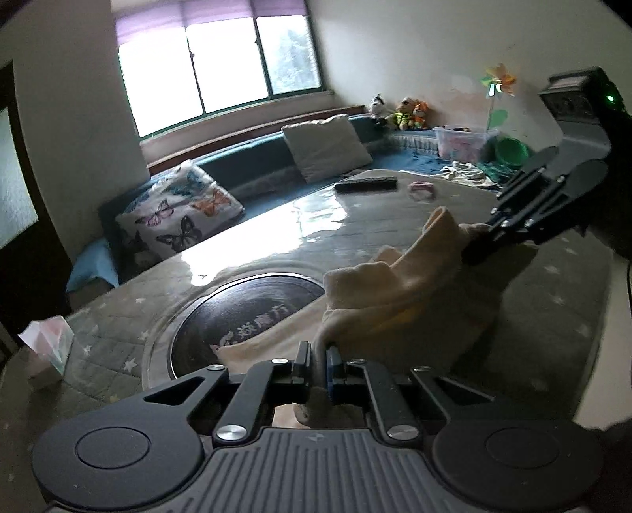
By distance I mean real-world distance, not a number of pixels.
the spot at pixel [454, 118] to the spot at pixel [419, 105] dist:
0.31 meters.
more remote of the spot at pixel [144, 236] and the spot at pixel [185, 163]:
The spot at pixel [185, 163].
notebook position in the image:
Not in view.
